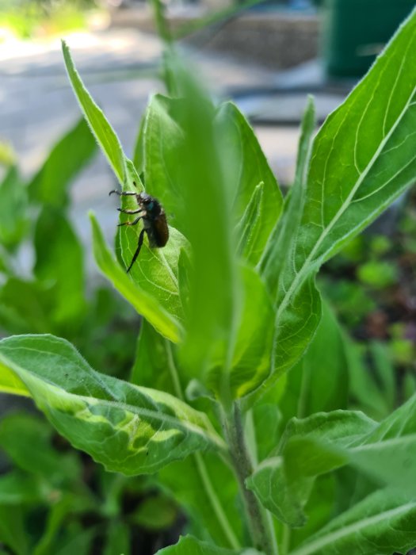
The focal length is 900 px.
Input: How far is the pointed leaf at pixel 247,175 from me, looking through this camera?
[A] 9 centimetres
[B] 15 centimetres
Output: [B]
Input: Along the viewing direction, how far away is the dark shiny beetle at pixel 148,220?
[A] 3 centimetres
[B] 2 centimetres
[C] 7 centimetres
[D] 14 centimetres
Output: [D]
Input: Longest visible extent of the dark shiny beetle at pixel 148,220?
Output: 1 centimetre
